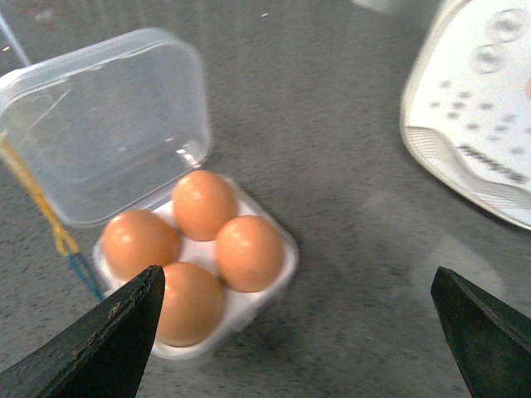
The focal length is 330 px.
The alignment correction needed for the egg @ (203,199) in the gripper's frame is 4.8 centimeters to the left and 3.2 centimeters down.
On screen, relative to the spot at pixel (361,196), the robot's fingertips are lower.
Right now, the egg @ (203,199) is 12.0 centimeters from the gripper tips.
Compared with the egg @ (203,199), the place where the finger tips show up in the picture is lower.
